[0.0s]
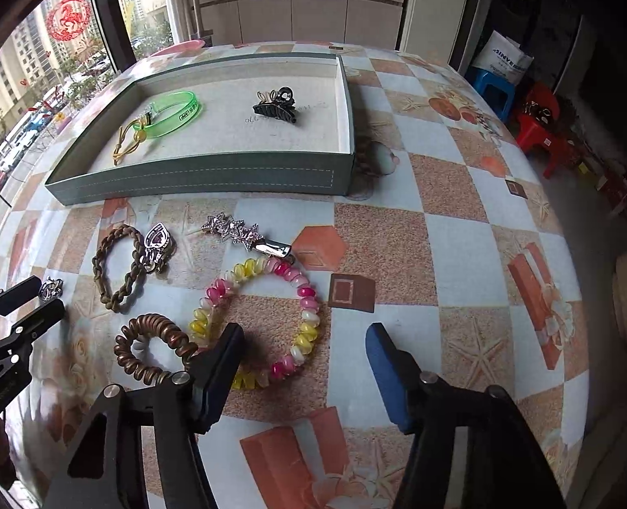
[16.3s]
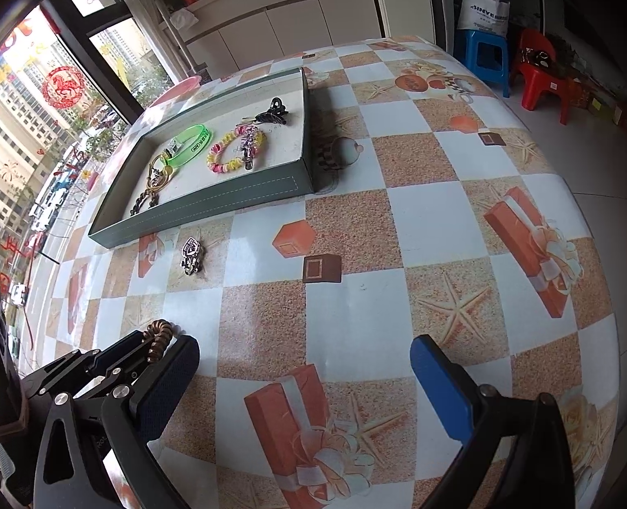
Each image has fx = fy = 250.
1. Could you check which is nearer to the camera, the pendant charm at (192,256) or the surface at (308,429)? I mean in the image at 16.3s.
the surface at (308,429)
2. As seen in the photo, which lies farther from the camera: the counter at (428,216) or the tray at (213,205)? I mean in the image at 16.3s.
the tray
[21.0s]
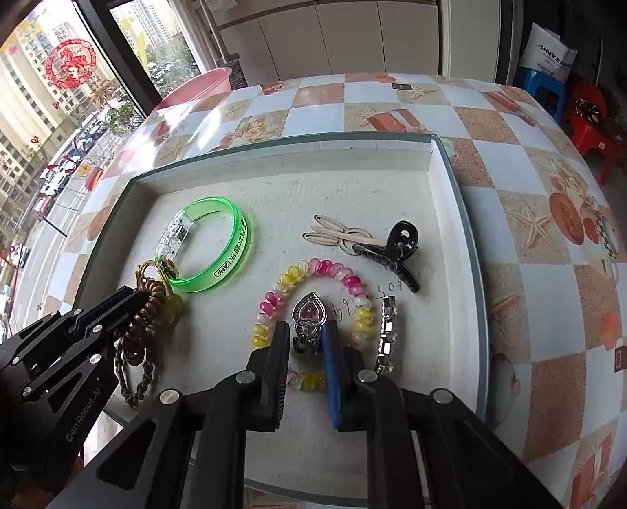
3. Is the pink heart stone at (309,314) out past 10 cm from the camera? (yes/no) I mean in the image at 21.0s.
yes
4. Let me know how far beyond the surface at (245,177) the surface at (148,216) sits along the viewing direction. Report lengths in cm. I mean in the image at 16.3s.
~2.9 cm
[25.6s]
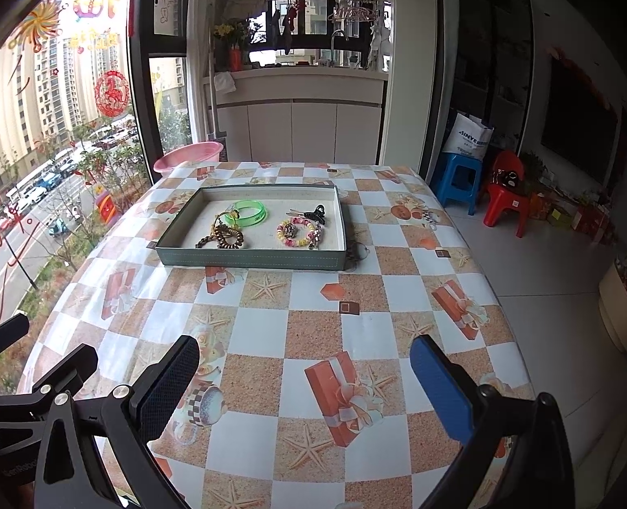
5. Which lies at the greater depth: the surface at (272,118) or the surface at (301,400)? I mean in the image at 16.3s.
the surface at (272,118)
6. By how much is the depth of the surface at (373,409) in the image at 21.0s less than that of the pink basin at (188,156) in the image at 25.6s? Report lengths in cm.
120.6 cm
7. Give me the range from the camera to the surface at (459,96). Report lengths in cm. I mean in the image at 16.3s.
~21.5 cm
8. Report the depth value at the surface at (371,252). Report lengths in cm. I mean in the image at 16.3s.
~16.3 cm
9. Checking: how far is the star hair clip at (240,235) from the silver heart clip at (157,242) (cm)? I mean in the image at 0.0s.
~5.8 cm
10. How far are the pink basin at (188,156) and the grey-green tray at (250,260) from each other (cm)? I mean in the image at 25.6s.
~127.1 cm
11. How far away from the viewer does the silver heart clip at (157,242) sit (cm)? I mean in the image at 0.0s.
~14.0 cm
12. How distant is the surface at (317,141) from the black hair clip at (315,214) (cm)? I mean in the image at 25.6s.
~133.5 cm
